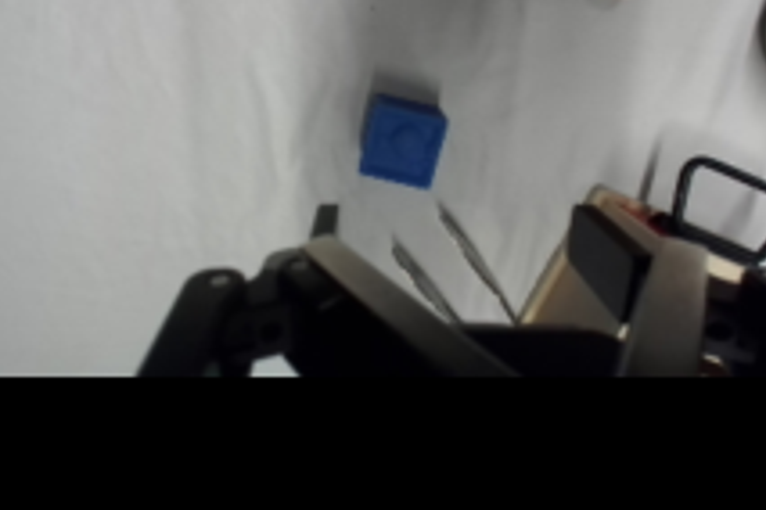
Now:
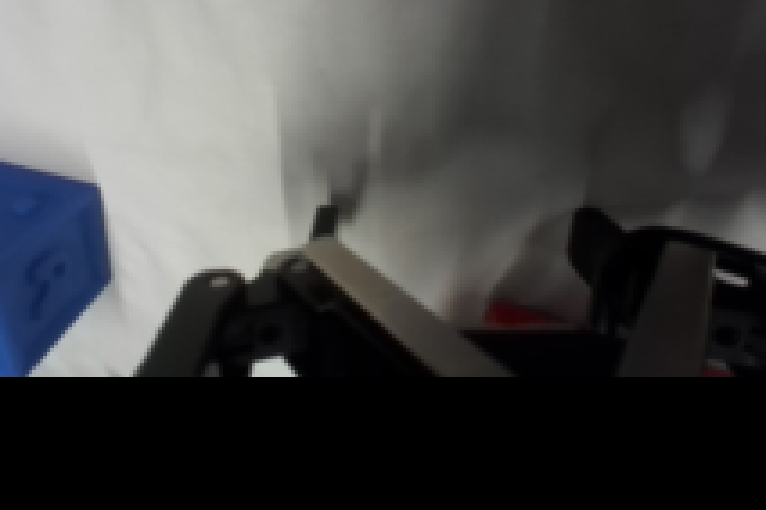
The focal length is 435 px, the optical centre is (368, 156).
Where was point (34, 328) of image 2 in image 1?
[432, 155]
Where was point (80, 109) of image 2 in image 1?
[444, 63]
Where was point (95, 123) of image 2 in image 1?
[448, 69]
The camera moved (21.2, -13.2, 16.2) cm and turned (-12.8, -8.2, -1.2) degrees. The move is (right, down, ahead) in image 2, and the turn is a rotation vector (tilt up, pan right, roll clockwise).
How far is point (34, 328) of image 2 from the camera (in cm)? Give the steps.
In image 1: (432, 155)
Lens distortion: small
Corrected for the turn = (432, 155) rotated by (12.8, 8.2, 1.2) degrees = (501, 56)
Disparity in x = 501 − 34 = 467 px
Pixels from centre = 501 − 368 = 133 px
Depth = (focal length × move right − pixels from centre × move ahead) / disparity = (435 × 21.2 − 133 × 16.2) / 467 = (9222 − 2154.6) / 467 = 7067.4 / 467 = 15.1 cm
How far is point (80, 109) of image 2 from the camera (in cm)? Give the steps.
In image 1: (444, 63)
Lens distortion: small
Corrected for the turn = (444, 63) rotated by (12.8, 8.2, 1.2) degrees = (523, -49)
Disparity in x = 523 − 80 = 443 px
Pixels from centre = 523 − 368 = 155 px
Depth = (focal length × move right − pixels from centre × move ahead) / disparity = (435 × 21.2 − 155 × 16.2) / 443 = (9222 − 2511) / 443 = 6711 / 443 = 15.1 cm
